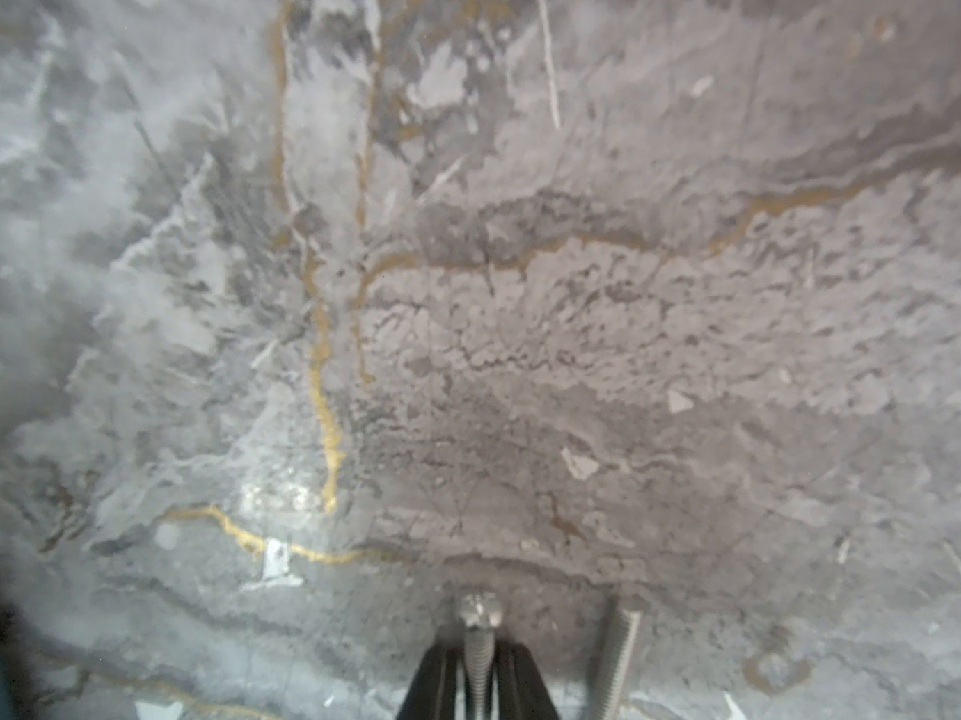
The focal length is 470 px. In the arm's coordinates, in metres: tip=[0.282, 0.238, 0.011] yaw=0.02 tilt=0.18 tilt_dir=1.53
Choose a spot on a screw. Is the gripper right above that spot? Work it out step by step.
Screw: pixel (477, 610)
Where the gripper would land: (487, 671)
Error right in the image ≈ -0.002 m
Error up in the image ≈ 0.014 m
Image right, in the arm's axes = (cos(yaw), sin(yaw)) = (cos(0.02), sin(0.02)) = (1.000, 0.020)
Image up, in the arm's axes = (-sin(yaw), cos(yaw)) = (-0.020, 1.000)
Move = error right · image right + error up · image up = -0.002 · (1.000, 0.020) + 0.014 · (-0.020, 1.000) = (-0.002, 0.014) m
New position = tip + move = (0.282, 0.238) + (-0.002, 0.014) = (0.280, 0.252) m
Length of the move = √((-0.002)² + 0.014²) = 0.014 m
Lined up (within 0.02 m)? 0.014 < 0.02, so yes
